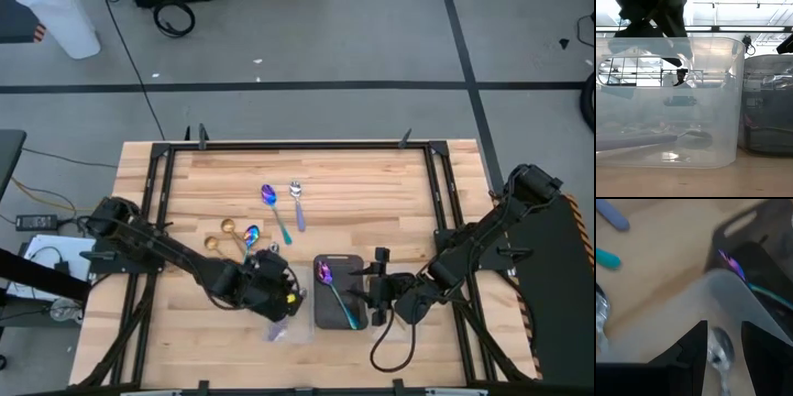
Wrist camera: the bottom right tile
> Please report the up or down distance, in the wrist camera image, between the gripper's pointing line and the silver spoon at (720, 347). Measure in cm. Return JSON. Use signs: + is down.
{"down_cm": 7.8}
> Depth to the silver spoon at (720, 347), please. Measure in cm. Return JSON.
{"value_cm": 22.4}
